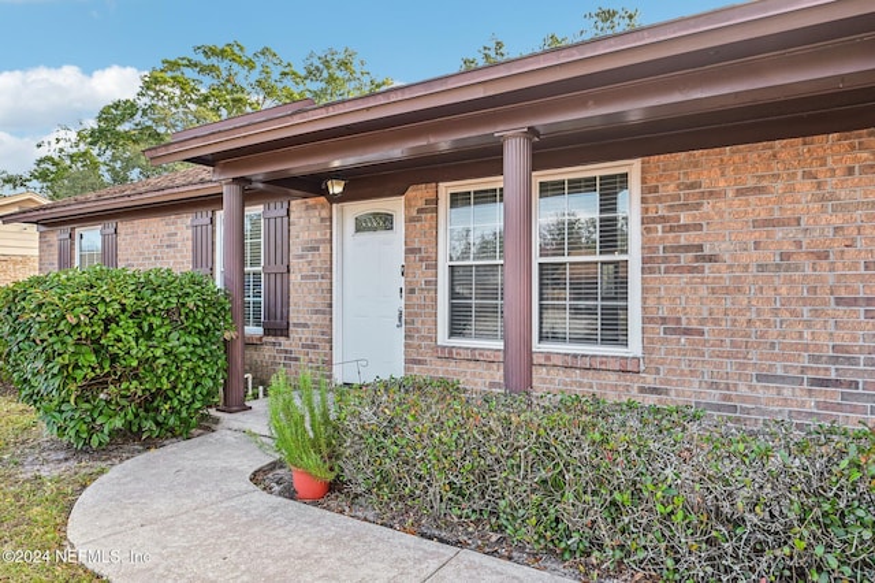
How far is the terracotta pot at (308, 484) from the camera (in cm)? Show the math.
Edges: (292, 484), (330, 484)
Actual span ≈ 23.1 cm
Span in the image = 330 − 292 = 38 px
Focal length ≈ 540 px
Depth = focal length × actual span / span in the image = 540 × 23.1 / 38 = 328.3 cm
